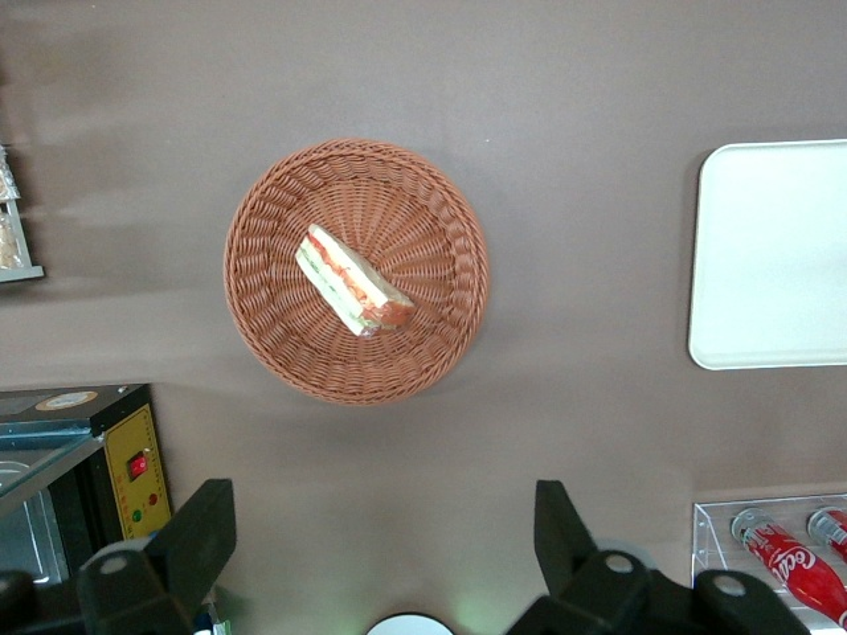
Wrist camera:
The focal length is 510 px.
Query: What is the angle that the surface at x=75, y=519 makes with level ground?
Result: Approximately 2 degrees.
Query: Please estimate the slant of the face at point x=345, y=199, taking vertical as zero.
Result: Approximately 89 degrees.
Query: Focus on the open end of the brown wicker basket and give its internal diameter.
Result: Approximately 276 millimetres.
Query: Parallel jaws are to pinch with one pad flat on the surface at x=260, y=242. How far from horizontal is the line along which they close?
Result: Approximately 36 degrees.
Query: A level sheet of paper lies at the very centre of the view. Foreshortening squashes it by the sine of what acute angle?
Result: Approximately 78 degrees.
